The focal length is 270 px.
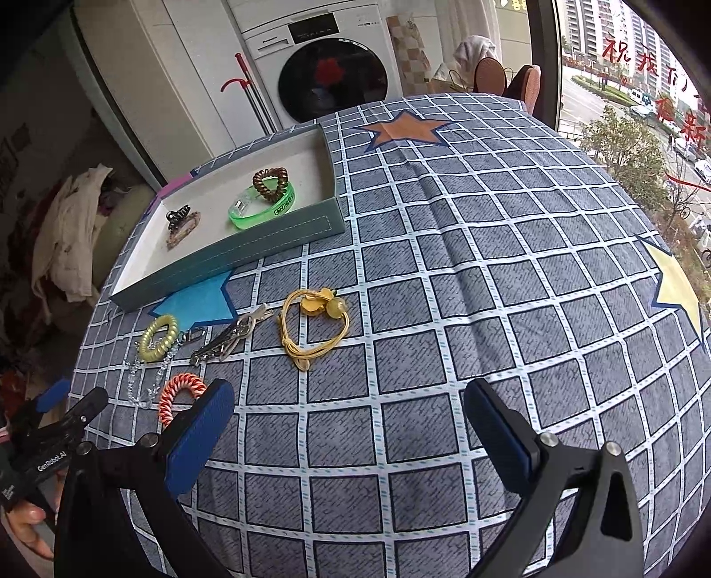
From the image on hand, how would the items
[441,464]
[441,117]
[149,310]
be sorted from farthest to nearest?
[441,117] → [149,310] → [441,464]

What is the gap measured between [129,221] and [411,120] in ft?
3.426

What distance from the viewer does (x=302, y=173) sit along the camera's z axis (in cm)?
30.0

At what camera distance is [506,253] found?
17.2cm

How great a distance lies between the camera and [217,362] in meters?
0.184

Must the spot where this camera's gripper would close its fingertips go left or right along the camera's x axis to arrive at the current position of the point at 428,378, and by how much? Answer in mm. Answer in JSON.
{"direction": "right", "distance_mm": 42}

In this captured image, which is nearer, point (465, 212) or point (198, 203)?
point (465, 212)

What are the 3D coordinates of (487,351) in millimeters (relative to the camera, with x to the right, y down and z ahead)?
(79, 27, 140)

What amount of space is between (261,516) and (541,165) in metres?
0.394

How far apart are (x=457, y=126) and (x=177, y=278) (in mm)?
389

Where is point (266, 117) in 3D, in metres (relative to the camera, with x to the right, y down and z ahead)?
(-0.324, -0.742, 0.869)

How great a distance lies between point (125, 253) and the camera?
36.5cm

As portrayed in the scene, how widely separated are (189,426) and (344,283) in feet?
0.464

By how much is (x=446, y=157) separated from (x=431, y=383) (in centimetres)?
24.0

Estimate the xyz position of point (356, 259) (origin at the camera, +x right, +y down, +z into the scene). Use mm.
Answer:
(6, -33, 201)

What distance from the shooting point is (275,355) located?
174 millimetres

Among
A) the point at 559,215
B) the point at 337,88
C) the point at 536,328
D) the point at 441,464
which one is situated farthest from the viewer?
the point at 337,88

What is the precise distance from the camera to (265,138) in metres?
0.436

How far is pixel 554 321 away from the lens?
13.5cm

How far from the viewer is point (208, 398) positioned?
0.285ft

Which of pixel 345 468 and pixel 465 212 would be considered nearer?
pixel 345 468

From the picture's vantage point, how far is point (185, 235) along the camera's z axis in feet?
0.972

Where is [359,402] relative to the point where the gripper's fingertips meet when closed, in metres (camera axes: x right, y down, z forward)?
(0.005, 0.017, 0.014)

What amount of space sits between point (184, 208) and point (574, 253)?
0.432 metres

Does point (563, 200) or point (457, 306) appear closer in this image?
point (457, 306)

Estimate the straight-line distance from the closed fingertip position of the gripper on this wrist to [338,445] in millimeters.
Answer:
40

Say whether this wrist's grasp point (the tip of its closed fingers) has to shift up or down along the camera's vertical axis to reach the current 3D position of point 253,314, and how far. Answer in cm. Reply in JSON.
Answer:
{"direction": "up", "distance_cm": 2.9}
